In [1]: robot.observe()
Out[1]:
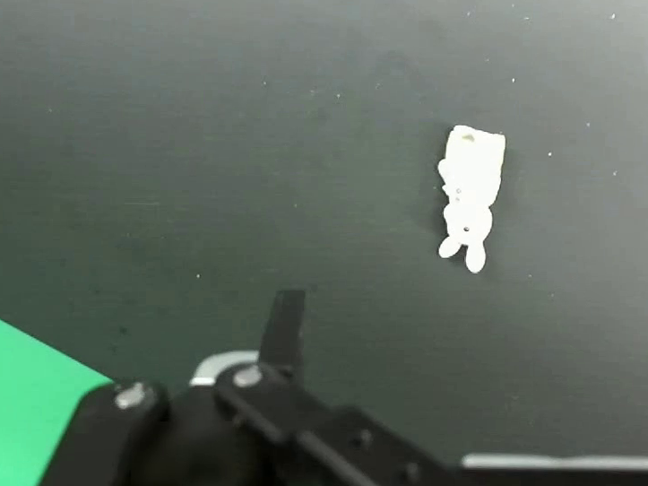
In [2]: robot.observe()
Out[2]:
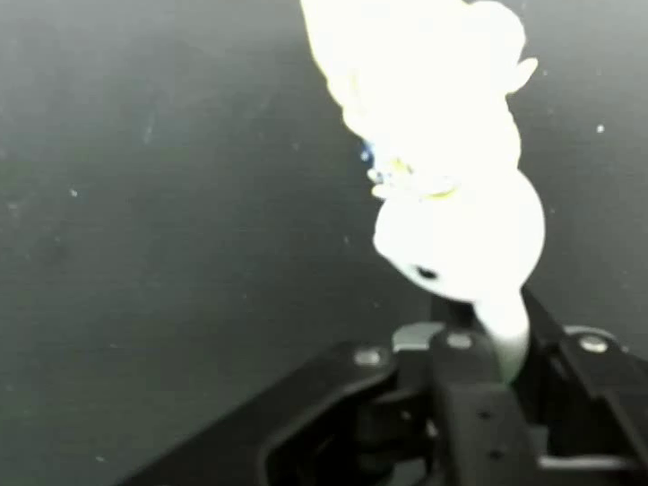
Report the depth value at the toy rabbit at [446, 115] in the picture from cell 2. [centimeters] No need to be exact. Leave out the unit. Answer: 13
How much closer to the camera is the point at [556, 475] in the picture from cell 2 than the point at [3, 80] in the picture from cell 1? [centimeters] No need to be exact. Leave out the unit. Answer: 42
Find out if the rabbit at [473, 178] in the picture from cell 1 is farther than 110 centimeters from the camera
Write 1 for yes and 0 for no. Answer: 0
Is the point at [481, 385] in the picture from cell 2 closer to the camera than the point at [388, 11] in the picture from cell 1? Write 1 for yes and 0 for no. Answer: 1
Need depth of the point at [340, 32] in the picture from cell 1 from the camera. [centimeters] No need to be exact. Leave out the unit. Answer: 45
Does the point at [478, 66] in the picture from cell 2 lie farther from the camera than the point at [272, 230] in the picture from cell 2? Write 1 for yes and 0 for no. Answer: 0
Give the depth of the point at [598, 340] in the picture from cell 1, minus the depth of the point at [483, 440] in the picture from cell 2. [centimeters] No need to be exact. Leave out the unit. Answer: 39
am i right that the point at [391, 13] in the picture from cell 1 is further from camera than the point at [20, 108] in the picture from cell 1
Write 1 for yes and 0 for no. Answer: 0
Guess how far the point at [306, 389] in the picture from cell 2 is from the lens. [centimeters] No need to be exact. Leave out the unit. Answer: 11
